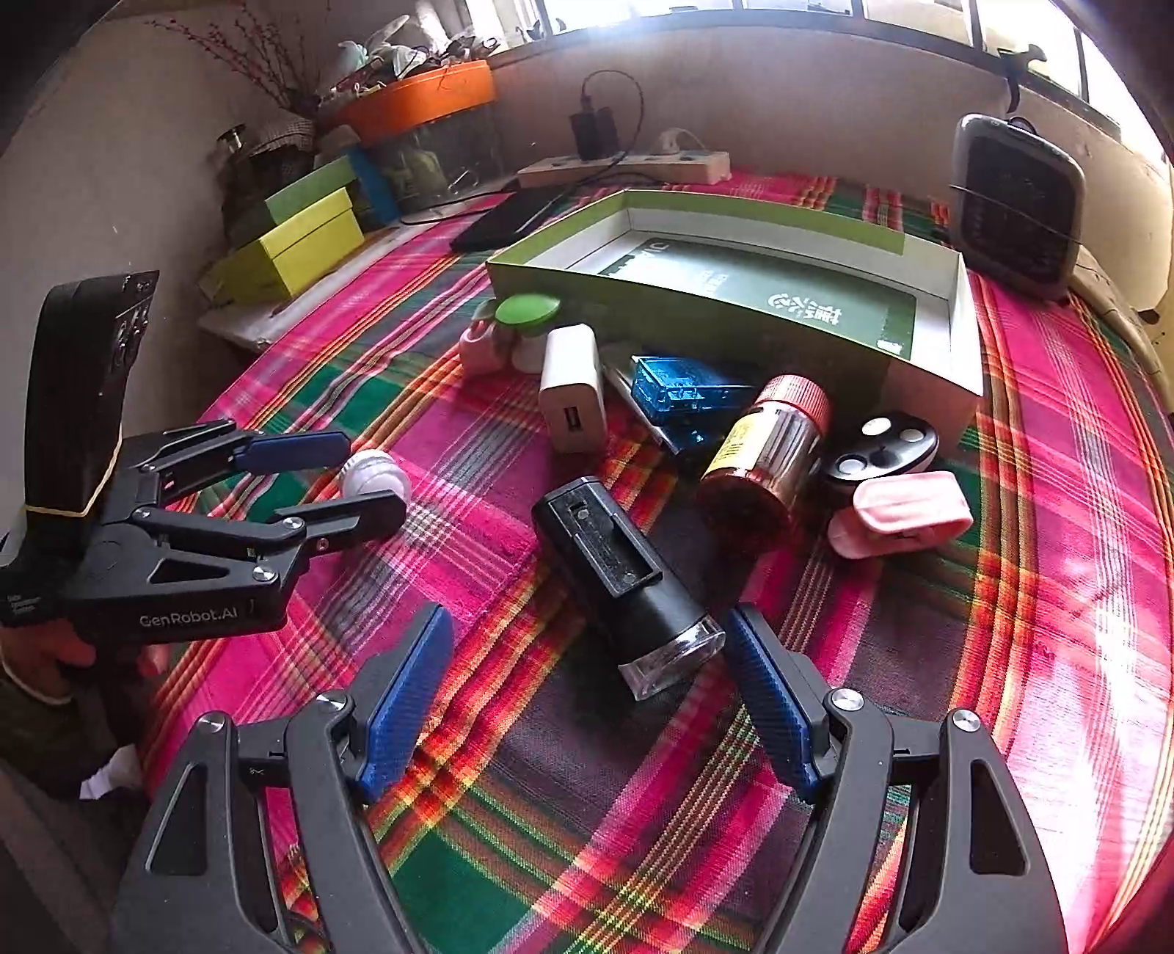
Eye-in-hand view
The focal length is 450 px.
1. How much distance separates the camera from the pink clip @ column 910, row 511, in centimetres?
roughly 10.3 centimetres
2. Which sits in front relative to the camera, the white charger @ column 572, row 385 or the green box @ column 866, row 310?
the white charger
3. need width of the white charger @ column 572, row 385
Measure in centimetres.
roughly 2.1 centimetres
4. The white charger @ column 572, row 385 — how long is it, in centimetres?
roughly 5.0 centimetres
